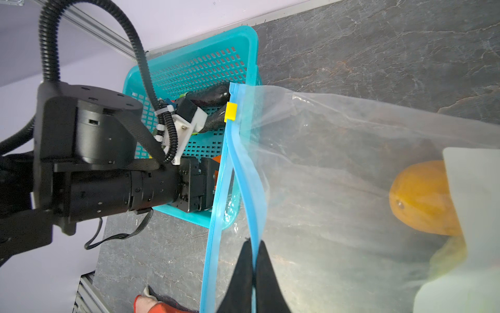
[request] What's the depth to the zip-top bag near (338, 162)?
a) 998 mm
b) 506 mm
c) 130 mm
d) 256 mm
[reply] d) 256 mm
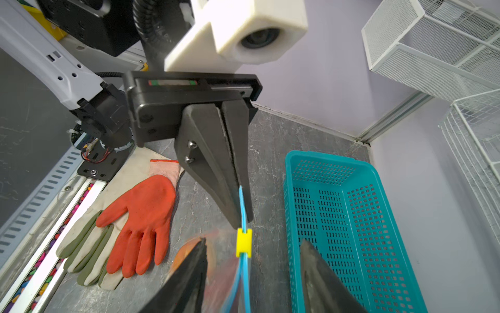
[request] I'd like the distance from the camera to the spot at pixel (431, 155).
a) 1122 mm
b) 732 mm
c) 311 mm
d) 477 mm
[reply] d) 477 mm
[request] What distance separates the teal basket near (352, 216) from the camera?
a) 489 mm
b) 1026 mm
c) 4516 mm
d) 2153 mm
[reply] a) 489 mm
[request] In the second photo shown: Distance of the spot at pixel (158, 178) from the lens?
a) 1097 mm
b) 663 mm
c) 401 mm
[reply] c) 401 mm
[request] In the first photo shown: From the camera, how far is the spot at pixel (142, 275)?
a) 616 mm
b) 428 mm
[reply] b) 428 mm
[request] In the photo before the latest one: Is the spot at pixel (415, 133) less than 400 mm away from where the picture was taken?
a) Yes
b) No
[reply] a) Yes
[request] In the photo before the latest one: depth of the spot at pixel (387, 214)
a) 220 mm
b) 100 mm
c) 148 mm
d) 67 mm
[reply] a) 220 mm
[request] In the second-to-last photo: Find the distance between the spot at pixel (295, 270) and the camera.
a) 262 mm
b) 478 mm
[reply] a) 262 mm
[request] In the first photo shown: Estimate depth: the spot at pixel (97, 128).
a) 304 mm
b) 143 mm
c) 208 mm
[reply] b) 143 mm
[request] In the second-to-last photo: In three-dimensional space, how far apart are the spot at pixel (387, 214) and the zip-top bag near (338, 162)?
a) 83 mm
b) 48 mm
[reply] a) 83 mm
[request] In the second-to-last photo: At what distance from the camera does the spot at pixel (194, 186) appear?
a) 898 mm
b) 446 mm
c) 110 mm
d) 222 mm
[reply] d) 222 mm
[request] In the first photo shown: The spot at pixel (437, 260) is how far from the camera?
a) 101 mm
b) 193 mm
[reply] b) 193 mm
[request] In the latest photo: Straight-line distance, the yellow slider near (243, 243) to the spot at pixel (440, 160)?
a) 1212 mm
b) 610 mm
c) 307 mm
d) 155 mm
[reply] b) 610 mm
